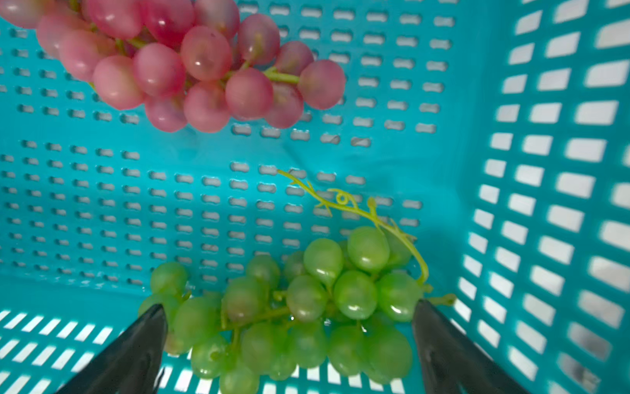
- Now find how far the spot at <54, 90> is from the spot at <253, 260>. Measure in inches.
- 5.4 inches
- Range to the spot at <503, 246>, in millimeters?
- 127 millimeters
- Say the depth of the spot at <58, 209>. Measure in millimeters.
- 136 millimeters
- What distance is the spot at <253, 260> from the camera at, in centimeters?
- 13.8 centimeters
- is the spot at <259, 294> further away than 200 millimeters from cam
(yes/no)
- no
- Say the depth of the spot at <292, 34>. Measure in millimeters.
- 118 millimeters
